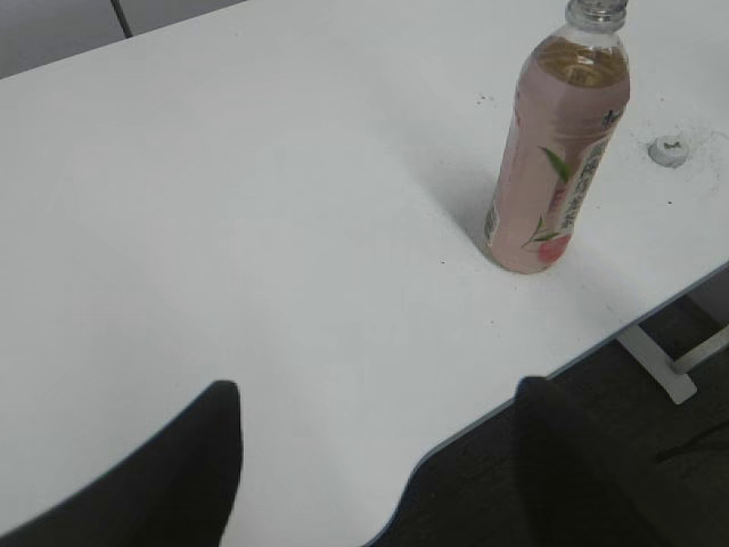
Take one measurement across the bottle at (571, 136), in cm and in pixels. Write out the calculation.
True size ~ 5.3 cm
Edge pixels: (513, 114), (605, 149)
Apparent size = sqrt((605 - 513)**2 + (149 - 114)**2) = 98 px
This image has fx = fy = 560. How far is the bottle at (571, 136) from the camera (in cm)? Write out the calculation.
Distance = focal length * true size / apparent size = 560 * 5.3 / 98 = 30.3 cm
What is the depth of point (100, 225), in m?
0.440
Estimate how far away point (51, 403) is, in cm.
35.2
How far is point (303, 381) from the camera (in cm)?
35.5
